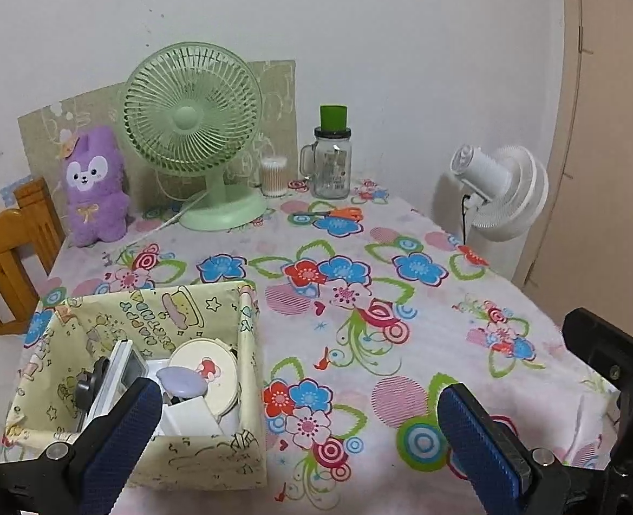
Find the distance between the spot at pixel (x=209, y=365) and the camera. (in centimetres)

The spot at pixel (x=209, y=365) sits about 26.9 centimetres away.

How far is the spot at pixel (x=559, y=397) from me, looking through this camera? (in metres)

I'd estimate 0.274 metres.

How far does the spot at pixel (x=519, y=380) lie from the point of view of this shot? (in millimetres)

Approximately 300 millimetres.

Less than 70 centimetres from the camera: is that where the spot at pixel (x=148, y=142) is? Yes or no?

Yes.

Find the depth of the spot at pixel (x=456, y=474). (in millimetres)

Around 222 millimetres.

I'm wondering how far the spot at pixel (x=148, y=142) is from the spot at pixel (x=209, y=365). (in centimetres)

~35.2 centimetres

